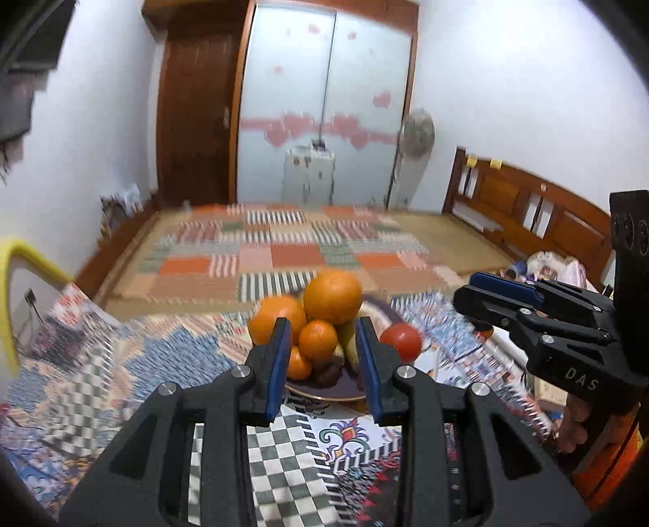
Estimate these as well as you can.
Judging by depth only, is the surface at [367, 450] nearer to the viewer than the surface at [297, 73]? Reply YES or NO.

YES

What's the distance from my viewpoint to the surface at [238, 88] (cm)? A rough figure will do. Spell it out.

One hundred fifty-three centimetres

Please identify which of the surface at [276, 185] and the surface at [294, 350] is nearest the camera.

The surface at [294, 350]

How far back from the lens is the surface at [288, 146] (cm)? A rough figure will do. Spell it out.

One hundred ninety-two centimetres

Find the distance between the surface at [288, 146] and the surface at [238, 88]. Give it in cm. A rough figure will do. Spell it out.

Sixty-seven centimetres

